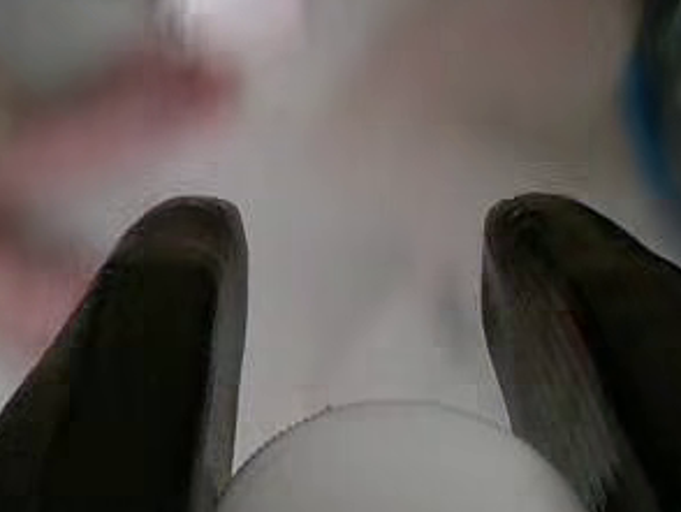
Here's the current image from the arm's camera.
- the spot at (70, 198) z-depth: 765 mm
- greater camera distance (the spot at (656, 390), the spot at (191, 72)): the spot at (191, 72)
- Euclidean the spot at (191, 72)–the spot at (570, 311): 678 mm
